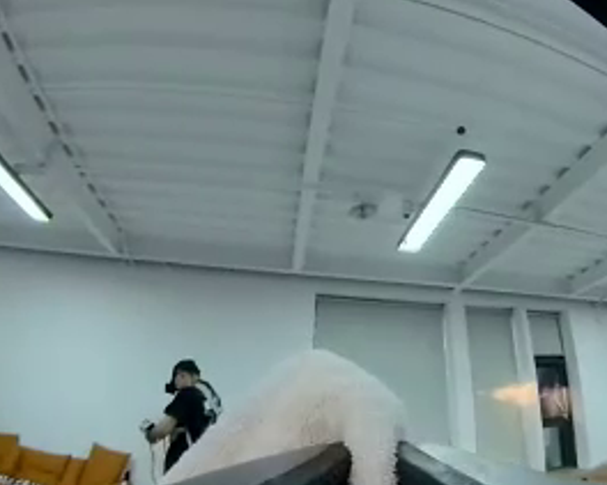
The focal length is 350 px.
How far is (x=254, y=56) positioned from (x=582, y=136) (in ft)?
7.24

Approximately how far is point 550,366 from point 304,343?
132.12 inches

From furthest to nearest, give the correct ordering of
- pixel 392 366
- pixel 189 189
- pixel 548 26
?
pixel 392 366 → pixel 189 189 → pixel 548 26

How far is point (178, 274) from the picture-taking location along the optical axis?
384.2 centimetres

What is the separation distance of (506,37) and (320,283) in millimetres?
3041

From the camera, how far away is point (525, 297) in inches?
160.48

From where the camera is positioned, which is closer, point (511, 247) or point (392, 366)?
point (511, 247)

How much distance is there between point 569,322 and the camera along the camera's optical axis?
3886 millimetres

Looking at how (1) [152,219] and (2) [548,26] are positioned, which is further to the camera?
(1) [152,219]

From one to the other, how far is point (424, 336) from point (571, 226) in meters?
2.06

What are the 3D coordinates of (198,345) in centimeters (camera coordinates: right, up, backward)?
(-110.4, -105.1, -351.6)

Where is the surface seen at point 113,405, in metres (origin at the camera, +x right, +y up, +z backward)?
(-1.956, -1.575, -3.155)

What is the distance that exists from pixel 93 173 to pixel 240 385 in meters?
2.37

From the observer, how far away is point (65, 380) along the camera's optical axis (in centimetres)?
320.0

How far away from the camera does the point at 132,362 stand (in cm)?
336.9

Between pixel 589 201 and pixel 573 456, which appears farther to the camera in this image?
pixel 573 456

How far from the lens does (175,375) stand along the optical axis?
2.35 m

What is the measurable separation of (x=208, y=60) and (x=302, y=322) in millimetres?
2706

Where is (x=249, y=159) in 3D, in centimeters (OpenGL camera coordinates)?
(-40.3, 61.0, -258.6)

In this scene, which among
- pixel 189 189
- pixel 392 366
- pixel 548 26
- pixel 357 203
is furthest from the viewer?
pixel 392 366

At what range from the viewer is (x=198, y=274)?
12.677 feet

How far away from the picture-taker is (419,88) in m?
1.88

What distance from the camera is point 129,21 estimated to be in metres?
1.65
